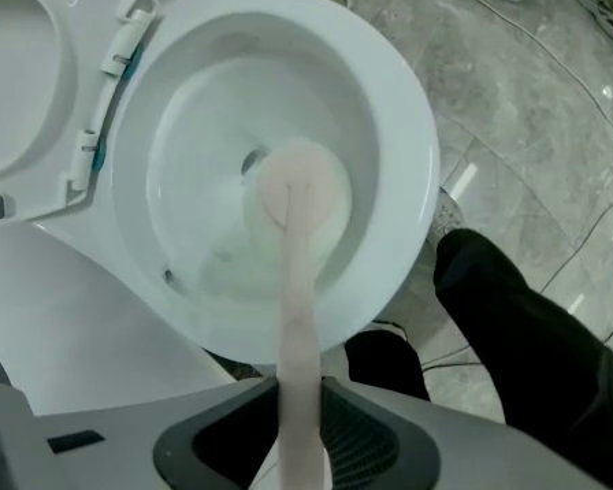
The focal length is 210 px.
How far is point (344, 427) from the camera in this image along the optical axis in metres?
0.07

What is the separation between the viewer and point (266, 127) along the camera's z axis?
31.3 cm

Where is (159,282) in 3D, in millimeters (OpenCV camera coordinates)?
(-190, 43, 229)

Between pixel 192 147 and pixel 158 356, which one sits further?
pixel 158 356

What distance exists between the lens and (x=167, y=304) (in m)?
0.21

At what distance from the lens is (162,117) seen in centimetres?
25.3

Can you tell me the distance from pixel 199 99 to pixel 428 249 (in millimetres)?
540

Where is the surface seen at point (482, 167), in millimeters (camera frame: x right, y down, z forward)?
(415, -199, 405)

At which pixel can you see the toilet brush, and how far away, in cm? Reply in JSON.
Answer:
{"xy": [298, 342], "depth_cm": 10.5}

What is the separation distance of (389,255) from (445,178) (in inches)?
17.35

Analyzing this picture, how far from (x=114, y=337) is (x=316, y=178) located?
805mm

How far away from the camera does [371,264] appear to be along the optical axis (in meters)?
0.14

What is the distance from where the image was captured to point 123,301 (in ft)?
2.05

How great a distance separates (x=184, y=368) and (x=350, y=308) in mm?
716

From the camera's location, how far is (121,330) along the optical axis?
0.53 metres

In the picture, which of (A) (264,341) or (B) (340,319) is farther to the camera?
(A) (264,341)

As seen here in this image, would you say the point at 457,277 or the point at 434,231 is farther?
the point at 434,231

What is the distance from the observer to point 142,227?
26.9 centimetres

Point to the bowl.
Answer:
(393,136)
